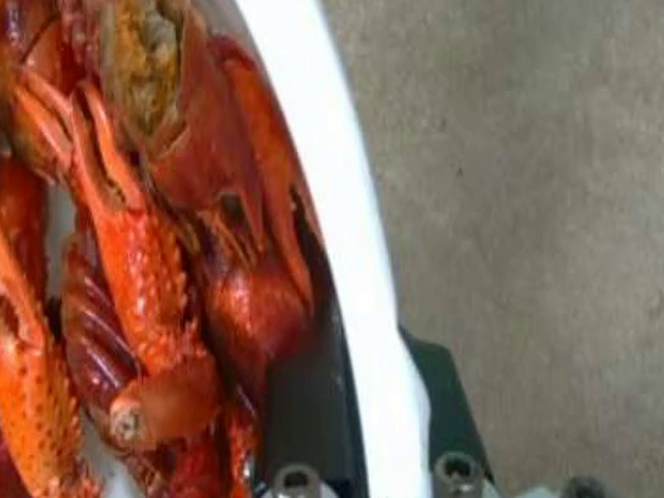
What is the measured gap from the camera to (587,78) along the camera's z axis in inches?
27.22

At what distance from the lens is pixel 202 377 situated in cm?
14.2

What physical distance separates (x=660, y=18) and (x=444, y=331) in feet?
1.123

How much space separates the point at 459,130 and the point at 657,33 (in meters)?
0.213

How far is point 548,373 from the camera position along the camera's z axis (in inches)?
28.81

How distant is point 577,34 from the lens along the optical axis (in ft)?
2.273

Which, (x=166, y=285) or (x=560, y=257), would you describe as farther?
(x=560, y=257)

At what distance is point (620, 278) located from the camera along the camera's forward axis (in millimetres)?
691

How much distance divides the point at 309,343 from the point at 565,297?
0.653m

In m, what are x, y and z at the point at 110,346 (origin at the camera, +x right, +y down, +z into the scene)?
(-0.053, 0.018, 0.146)

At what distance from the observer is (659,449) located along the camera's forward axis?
0.695 metres

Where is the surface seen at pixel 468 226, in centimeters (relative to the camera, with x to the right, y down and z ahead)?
(16.4, -1.8, 75.6)

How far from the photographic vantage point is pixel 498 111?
28.87 inches

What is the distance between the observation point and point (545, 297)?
72.5cm

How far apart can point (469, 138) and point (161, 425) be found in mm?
656

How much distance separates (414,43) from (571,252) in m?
0.261

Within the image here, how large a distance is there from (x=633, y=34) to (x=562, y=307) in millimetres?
230

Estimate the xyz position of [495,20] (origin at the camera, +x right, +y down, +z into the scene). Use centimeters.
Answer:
(18.7, -19.5, 73.0)

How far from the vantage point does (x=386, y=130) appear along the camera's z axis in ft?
2.592

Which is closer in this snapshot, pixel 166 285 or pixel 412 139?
pixel 166 285
